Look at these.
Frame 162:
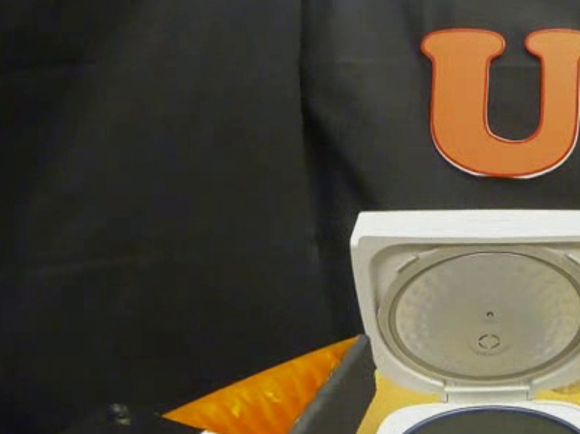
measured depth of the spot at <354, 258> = 36.3 cm.
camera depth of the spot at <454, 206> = 78.6 cm.
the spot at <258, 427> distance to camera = 11.0 cm.
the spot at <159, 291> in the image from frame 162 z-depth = 77.3 cm.
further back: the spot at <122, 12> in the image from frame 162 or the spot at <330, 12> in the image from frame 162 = The spot at <330, 12> in the image from frame 162.
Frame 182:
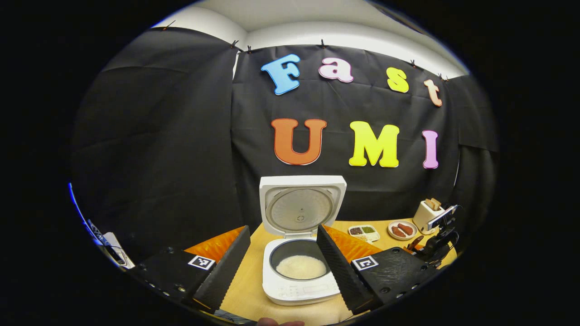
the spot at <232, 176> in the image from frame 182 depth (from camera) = 82.3 cm.
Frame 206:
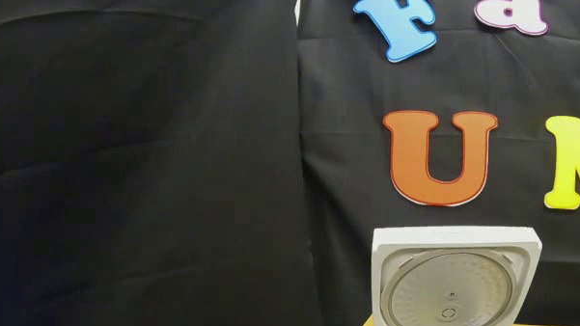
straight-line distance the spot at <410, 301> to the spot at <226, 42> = 81.6 cm.
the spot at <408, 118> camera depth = 78.9 cm.
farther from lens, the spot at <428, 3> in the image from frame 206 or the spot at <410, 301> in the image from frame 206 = The spot at <428, 3> in the image from frame 206.
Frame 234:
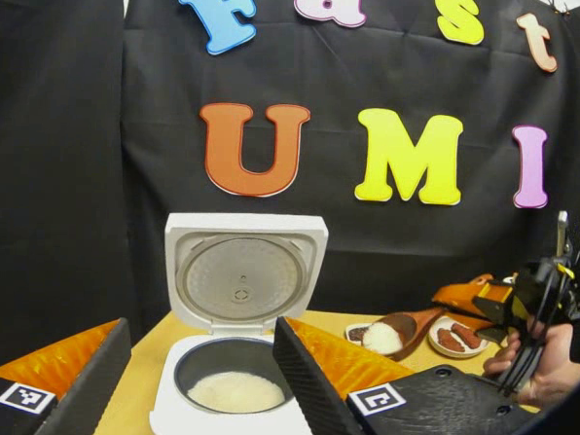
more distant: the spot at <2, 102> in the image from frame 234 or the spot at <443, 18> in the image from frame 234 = The spot at <443, 18> in the image from frame 234.
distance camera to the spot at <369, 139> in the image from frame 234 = 82.5 cm.
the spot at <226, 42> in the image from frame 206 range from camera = 79.2 cm.
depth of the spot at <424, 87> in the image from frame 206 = 77.3 cm.
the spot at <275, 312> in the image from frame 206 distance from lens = 77.9 cm.
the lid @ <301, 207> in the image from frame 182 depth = 37.5 cm.
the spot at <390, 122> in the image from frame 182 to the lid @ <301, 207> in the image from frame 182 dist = 77.7 cm.
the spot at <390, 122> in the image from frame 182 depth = 68.6 cm.
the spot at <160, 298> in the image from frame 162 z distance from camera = 77.4 cm.
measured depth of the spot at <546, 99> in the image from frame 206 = 59.4 cm.
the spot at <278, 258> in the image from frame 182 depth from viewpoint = 35.3 cm.
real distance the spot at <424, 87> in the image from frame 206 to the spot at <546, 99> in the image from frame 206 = 34.5 cm.
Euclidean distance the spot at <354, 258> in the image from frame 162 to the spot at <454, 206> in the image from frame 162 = 49.1 cm.
